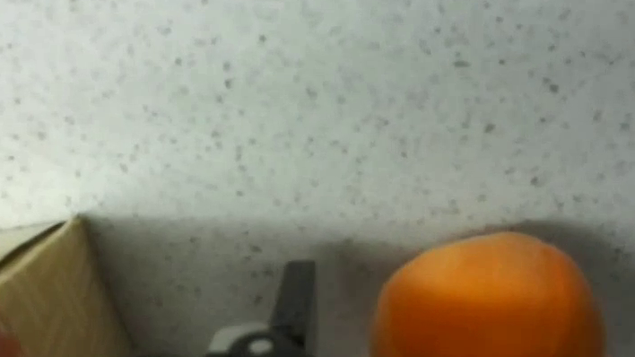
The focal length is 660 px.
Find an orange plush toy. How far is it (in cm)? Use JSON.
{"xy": [486, 327], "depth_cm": 14.0}
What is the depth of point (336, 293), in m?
0.19
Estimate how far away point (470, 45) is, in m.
0.15
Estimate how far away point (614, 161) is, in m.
0.16
